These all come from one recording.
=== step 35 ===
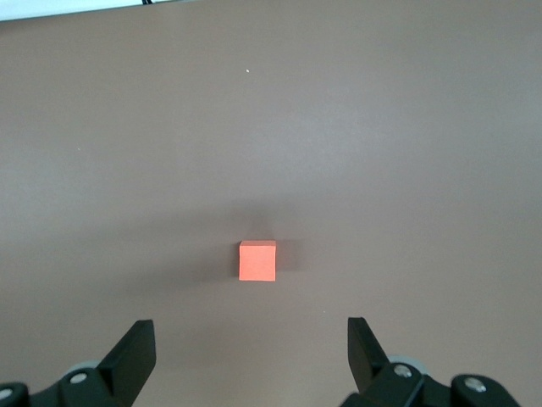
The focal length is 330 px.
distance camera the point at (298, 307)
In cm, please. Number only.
62.9
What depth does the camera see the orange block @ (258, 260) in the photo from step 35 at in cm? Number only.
55.7
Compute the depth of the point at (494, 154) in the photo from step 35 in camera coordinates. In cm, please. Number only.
60.2
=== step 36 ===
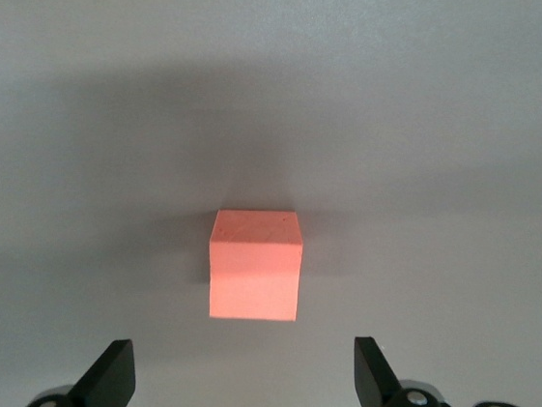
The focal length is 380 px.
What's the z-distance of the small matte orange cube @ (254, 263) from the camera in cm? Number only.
25.3
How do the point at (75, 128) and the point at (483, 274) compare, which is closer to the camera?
point at (75, 128)
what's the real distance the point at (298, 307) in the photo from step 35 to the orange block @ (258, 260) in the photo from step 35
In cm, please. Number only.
14.8
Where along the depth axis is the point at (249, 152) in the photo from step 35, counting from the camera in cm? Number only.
60.0
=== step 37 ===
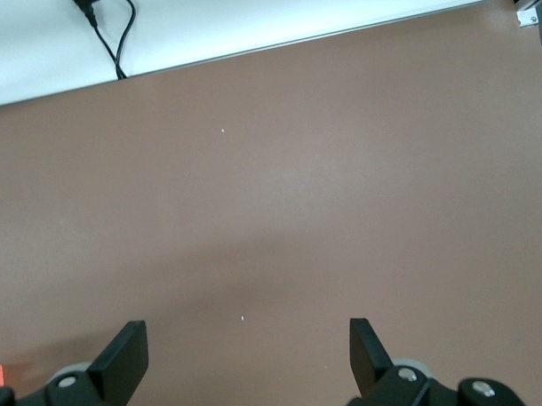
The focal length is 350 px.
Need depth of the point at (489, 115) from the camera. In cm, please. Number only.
63.4
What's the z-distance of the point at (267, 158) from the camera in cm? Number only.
63.1
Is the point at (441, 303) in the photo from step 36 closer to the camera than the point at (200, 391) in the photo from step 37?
yes
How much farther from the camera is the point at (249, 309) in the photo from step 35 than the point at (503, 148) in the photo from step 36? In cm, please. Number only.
34.2
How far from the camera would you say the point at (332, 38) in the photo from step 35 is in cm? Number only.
58.2
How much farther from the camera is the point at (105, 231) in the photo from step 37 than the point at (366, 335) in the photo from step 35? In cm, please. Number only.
50.0
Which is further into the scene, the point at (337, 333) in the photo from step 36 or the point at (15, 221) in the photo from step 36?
point at (337, 333) in the photo from step 36
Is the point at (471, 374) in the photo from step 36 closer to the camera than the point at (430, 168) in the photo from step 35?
yes
